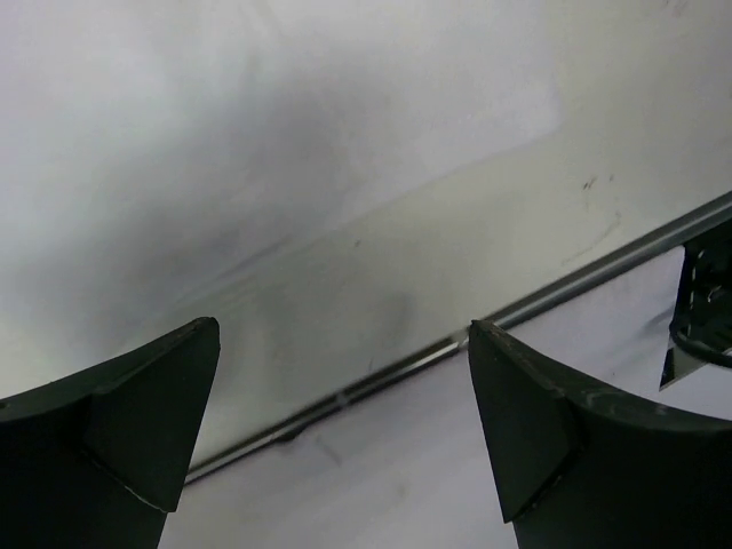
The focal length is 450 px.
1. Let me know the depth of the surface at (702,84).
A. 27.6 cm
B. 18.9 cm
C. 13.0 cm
B
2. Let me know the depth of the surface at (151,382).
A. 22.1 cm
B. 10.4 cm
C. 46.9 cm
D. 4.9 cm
B
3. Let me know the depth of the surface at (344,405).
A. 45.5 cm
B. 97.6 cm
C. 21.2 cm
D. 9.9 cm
C
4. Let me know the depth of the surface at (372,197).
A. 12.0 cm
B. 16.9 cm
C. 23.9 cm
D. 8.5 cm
B
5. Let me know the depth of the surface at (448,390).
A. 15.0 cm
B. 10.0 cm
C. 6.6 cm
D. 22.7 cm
D
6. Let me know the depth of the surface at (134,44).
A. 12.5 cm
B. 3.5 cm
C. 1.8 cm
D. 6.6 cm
A
